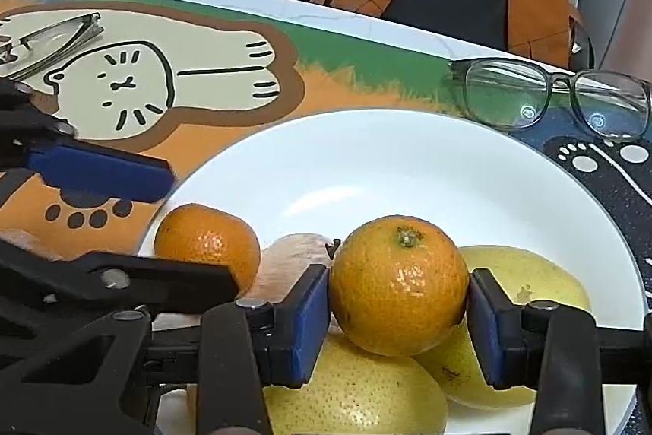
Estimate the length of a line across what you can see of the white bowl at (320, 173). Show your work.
True span ≈ 18.9 cm
Opposite edges: (196, 169), (621, 236)
Apparent span = √((621 − 196)² + (236 − 169)²) = 430 px
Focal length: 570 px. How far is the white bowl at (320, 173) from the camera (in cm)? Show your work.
Distance from the camera = focal length × true span / apparent span = 570 × 18.9 / 430 = 25.1 cm
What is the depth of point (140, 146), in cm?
31.0
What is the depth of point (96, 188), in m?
0.175
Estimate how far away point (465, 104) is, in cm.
35.6
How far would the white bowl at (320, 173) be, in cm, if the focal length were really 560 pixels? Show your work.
Distance from the camera = focal length × true span / apparent span = 560 × 18.9 / 430 = 24.6 cm
